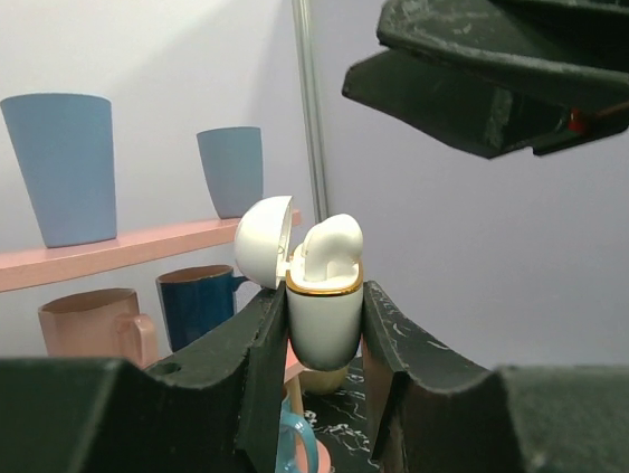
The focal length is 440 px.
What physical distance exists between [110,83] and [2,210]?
0.832 feet

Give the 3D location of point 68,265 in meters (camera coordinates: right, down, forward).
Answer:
(-0.168, 0.020, 0.301)

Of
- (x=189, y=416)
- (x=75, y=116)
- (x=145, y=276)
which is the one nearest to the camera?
(x=189, y=416)

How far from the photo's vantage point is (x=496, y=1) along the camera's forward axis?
0.130 m

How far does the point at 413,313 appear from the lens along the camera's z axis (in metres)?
0.948

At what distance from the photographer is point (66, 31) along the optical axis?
2.148 ft

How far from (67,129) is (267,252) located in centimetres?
33.6

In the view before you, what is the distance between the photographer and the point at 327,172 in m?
1.043

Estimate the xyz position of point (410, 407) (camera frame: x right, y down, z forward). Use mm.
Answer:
(13, 23, 58)

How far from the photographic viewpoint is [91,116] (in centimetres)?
38.5

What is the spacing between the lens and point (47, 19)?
63.6 centimetres

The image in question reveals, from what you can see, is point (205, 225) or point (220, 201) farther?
point (220, 201)

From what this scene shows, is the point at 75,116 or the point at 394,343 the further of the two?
the point at 75,116

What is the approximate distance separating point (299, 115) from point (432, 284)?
1.607 ft

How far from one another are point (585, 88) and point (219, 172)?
1.445 feet

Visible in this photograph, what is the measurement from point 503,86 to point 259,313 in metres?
0.103

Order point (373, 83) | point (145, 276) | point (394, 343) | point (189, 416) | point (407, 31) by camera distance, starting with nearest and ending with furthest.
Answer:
point (189, 416) → point (394, 343) → point (407, 31) → point (373, 83) → point (145, 276)

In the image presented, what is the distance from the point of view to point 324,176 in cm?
105.0

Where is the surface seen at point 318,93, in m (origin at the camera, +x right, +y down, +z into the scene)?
(0.011, -0.334, 1.018)

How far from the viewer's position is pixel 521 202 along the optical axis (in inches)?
30.36

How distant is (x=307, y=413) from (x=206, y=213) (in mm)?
410

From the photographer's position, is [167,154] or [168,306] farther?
[167,154]

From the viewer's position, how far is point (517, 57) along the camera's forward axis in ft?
0.418
